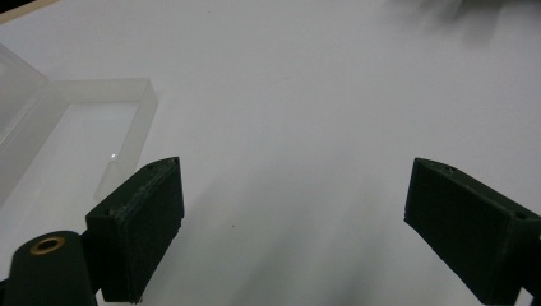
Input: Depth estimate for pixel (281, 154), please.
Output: ~17.6 cm
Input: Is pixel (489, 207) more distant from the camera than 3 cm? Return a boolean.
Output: true
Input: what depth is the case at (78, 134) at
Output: ~19.4 cm
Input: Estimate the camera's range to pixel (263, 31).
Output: ~27.4 cm
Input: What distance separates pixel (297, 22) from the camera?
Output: ~28.2 cm
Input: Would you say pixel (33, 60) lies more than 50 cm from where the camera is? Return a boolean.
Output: false
